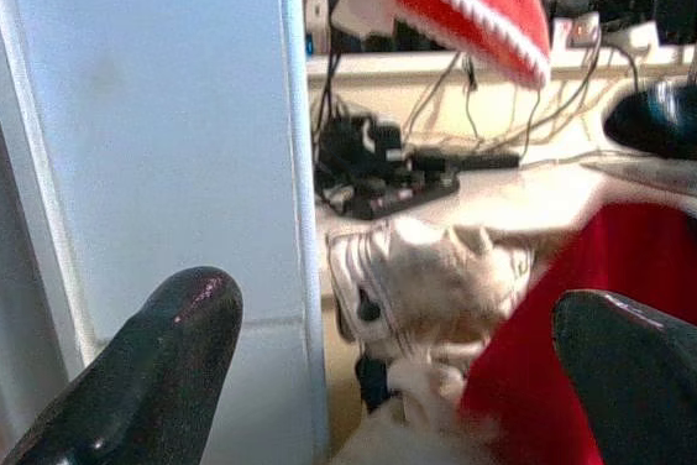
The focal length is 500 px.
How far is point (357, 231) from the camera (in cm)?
36.6
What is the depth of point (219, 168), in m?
0.262
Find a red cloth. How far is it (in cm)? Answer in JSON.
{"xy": [472, 1], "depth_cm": 31.7}
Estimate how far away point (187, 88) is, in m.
0.244
